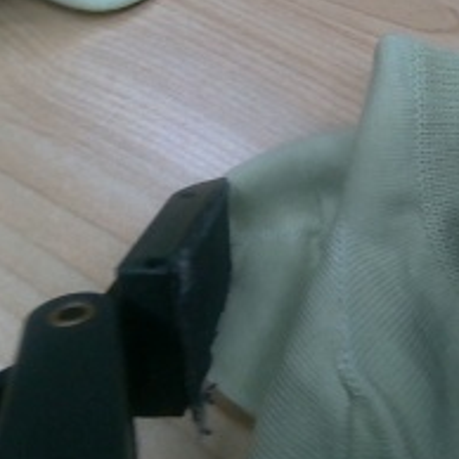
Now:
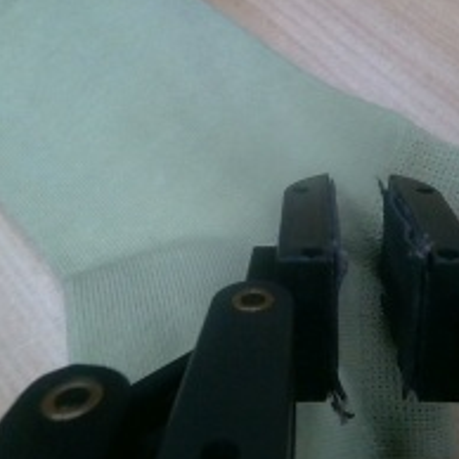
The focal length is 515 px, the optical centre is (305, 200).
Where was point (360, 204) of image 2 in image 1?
moved
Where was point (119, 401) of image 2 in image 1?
on the gripper
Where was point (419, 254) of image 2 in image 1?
on the gripper
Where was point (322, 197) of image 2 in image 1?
on the gripper
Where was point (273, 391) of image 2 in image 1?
on the gripper
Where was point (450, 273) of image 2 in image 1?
on the gripper
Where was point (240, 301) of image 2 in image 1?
on the gripper
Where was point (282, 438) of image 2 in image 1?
on the gripper
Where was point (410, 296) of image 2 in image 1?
on the gripper
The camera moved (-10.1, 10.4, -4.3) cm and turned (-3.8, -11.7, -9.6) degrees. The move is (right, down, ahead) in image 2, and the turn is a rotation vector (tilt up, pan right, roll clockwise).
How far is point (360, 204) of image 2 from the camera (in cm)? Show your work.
In image 1: it moved, so can't triangulate
Depth by eye ≈ 10.1 cm
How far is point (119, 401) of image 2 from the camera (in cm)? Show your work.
In image 1: it moves with the camera, so can't triangulate
Depth by eye ≈ 5.8 cm
